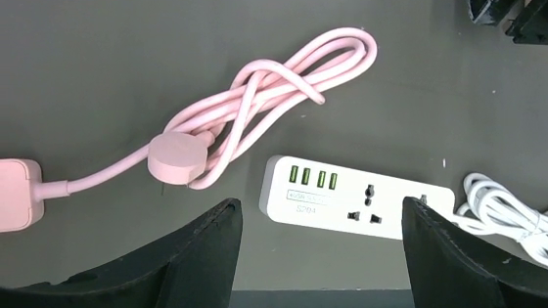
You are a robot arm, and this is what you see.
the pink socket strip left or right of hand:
left
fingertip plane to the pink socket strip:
13.7 centimetres
